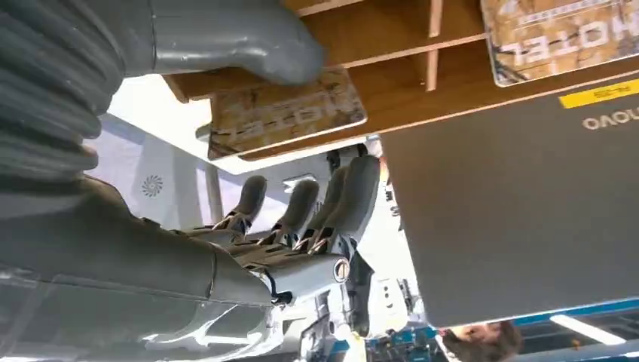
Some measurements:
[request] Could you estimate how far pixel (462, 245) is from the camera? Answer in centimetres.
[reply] Roughly 24.3 centimetres.
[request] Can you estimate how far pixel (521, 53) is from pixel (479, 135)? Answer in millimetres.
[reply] The distance is about 164 millimetres.
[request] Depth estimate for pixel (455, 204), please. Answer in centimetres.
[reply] That's 25.4 centimetres.
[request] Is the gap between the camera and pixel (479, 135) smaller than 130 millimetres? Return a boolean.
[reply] false
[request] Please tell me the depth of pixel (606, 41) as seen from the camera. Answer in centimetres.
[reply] 11.4 centimetres.
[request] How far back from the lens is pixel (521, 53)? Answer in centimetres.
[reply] Maybe 11.6 centimetres.
